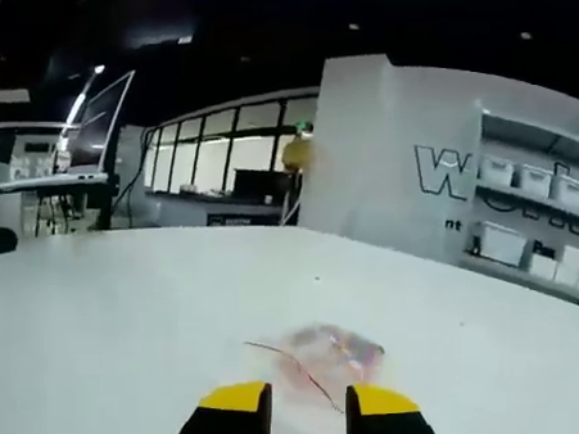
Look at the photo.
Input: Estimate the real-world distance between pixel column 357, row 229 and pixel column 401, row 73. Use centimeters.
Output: 180.5 centimeters
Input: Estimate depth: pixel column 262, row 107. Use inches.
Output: 167.7 inches
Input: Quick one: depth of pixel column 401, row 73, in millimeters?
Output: 2484 millimeters
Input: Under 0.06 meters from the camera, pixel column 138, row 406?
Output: No
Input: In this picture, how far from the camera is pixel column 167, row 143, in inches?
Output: 205.0 inches
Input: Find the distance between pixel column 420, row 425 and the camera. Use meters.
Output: 0.057 meters
